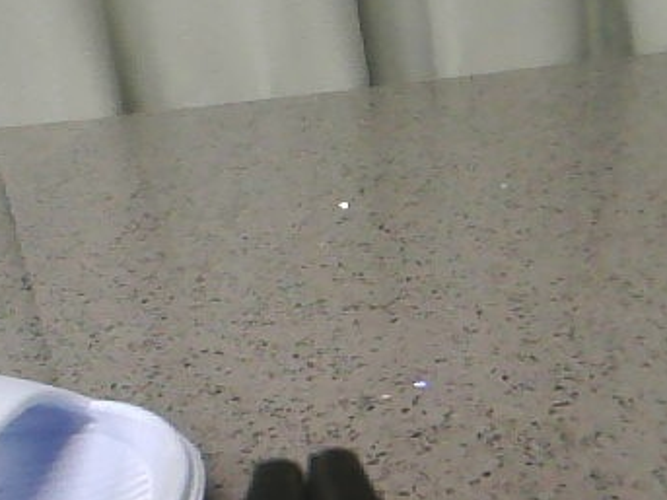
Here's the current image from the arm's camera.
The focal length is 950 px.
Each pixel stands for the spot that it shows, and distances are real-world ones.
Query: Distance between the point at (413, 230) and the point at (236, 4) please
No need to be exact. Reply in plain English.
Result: Approximately 282 mm.
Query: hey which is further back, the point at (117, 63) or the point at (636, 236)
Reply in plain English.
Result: Farther: the point at (117, 63)
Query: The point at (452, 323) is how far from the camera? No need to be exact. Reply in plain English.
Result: Close to 325 mm.
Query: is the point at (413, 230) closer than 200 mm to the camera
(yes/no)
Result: no
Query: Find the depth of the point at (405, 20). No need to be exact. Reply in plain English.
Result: Looks like 626 mm.
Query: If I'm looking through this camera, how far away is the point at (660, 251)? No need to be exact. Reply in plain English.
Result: 355 mm.
